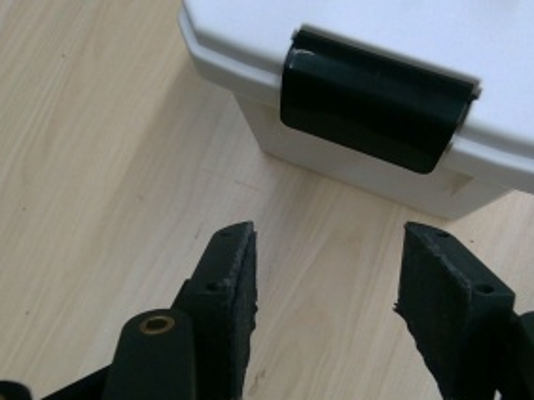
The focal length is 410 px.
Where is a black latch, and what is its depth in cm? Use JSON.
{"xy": [383, 107], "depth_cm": 14.9}
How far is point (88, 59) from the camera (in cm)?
33.1
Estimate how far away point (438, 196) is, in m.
0.234
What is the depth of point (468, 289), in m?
0.074
